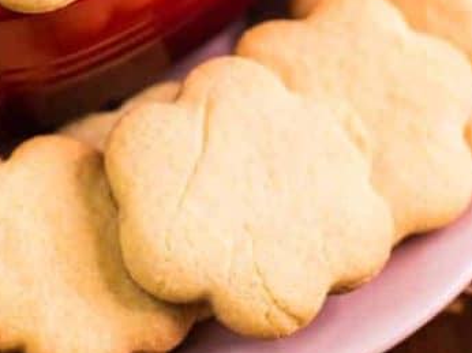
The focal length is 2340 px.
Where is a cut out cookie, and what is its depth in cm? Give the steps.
Pixel: (244, 199)
Endpoints: (124, 117), (362, 281)
Apparent size = sqrt((362 - 124)^2 + (281 - 117)^2) = 289 px
Real size: about 5.8 cm
Distance from the camera = focal length * real size / apparent size = 2340 * 5.8 / 289 = 47.0 cm
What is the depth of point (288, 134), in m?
0.477
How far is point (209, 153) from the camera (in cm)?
47.3
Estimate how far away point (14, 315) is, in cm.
46.3
